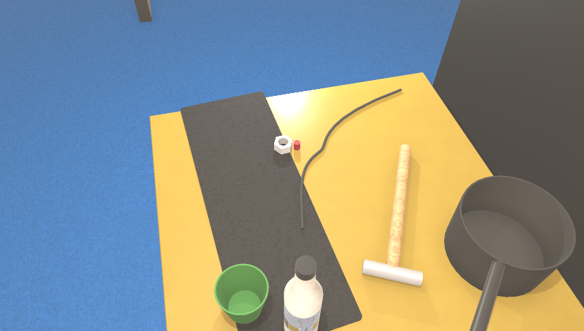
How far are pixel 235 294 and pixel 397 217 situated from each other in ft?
1.166

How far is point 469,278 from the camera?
84.6cm

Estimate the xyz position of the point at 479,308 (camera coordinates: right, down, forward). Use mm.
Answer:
(286, 218, 688)

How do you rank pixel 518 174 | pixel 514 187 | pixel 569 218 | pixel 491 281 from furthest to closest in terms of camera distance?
pixel 518 174
pixel 514 187
pixel 569 218
pixel 491 281

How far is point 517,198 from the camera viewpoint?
2.962ft

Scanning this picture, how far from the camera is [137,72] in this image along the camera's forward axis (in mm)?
2411

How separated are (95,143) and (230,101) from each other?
3.912ft

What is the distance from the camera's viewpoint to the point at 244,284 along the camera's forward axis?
2.696ft

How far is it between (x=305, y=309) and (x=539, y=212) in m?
0.527

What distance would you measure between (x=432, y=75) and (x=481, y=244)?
1.701m

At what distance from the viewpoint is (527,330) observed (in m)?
0.799

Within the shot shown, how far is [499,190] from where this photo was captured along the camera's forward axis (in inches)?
35.58

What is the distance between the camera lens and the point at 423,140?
1.088 m

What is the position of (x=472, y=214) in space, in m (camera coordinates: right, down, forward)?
(0.381, 0.104, 0.949)

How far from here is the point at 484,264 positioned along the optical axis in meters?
0.789

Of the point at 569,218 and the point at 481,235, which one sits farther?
the point at 481,235

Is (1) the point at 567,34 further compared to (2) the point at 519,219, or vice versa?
(2) the point at 519,219

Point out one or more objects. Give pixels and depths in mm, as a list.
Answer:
- bottle [303, 297]: 655 mm
- nut [282, 141]: 1064 mm
- pot [509, 236]: 917 mm
